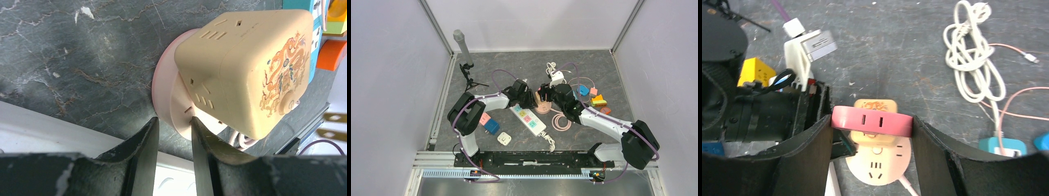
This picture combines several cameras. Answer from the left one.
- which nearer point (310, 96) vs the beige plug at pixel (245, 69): the beige plug at pixel (245, 69)
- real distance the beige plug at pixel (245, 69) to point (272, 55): 15 millimetres
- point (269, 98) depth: 87 millimetres
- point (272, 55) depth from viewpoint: 76 millimetres
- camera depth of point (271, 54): 76 millimetres
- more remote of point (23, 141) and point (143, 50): point (143, 50)
